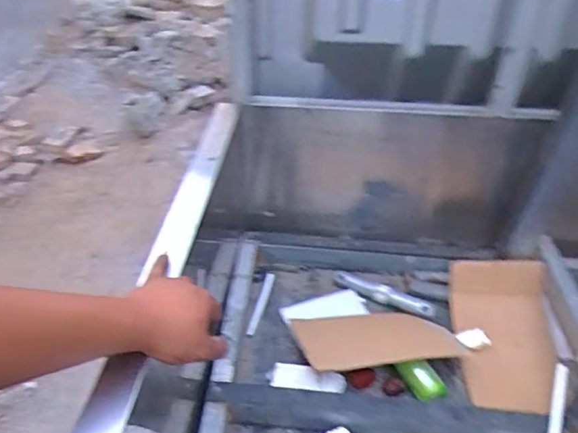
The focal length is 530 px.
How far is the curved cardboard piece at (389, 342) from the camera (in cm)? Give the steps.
Opposite edges: (299, 348), (453, 334)
Real size ≈ 29.1 cm
Size in pixels = √((453 − 299)² + (348 − 334)²) = 155 px
Distance = focal length × real size / size in pixels = 530 × 29.1 / 155 = 99.5 cm
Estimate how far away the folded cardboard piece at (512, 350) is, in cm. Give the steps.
Opposite edges: (493, 261), (513, 411)
Real size ≈ 30.5 cm
Size in pixels = √((513 − 493)² + (411 − 261)²) = 151 px
Distance = focal length × real size / size in pixels = 530 × 30.5 / 151 = 107.1 cm
